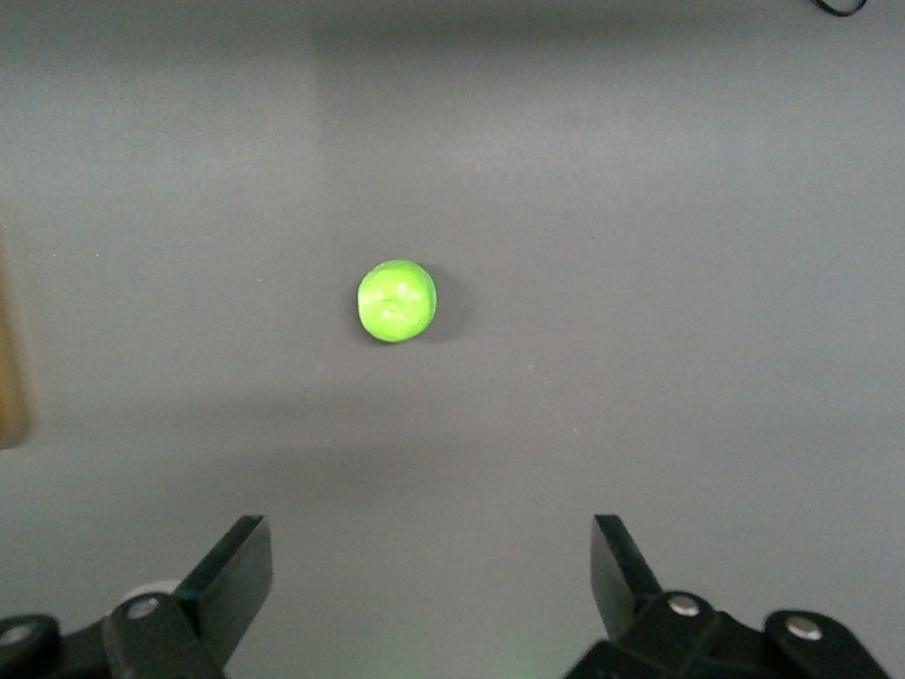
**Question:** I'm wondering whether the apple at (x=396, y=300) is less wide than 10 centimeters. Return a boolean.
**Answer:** true

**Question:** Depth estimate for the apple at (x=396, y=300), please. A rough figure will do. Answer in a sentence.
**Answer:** From the lens, the apple at (x=396, y=300) is about 50 centimeters away.

